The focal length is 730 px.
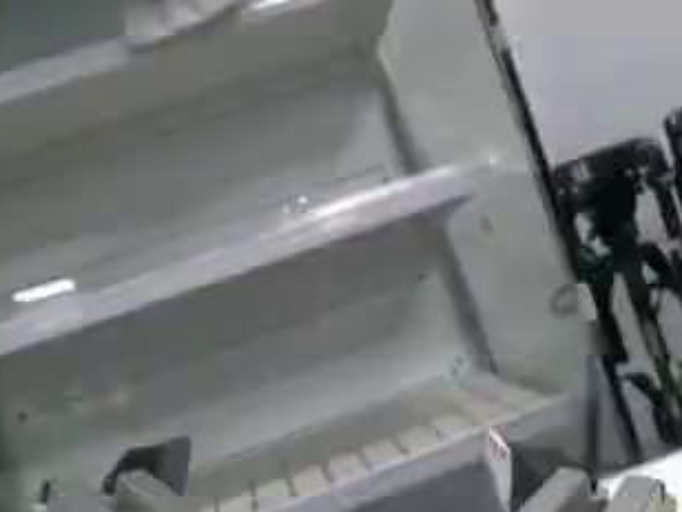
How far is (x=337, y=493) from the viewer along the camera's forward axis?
3.305 ft

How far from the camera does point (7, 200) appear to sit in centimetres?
133.6

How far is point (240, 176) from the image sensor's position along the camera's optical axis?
1.417m

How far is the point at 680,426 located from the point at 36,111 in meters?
1.127

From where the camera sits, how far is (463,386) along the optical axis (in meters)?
1.337

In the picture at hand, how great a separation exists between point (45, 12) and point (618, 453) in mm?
1286

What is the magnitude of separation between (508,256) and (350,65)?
0.536 m

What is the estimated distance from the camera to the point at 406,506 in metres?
1.387

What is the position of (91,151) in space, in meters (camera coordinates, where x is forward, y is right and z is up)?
(1.369, -0.476, 0.198)

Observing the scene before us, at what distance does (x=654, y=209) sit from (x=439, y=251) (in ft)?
1.275

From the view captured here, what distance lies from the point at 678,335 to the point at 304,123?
2.525 ft

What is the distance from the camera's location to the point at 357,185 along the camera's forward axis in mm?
1454

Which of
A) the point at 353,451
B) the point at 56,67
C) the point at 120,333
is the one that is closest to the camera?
the point at 56,67

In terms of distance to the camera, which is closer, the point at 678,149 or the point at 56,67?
the point at 56,67

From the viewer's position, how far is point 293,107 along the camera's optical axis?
1.444 meters

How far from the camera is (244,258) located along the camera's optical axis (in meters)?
1.008

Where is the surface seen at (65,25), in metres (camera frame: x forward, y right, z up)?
(1.426, -0.548, 0.456)

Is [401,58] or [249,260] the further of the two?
[401,58]

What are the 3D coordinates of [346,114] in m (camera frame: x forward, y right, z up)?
(1.461, 0.008, 0.280)

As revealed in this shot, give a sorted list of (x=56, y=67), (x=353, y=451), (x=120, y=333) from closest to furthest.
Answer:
(x=56, y=67) < (x=353, y=451) < (x=120, y=333)

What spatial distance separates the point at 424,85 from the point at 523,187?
0.346 meters

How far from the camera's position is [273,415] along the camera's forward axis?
1.377m
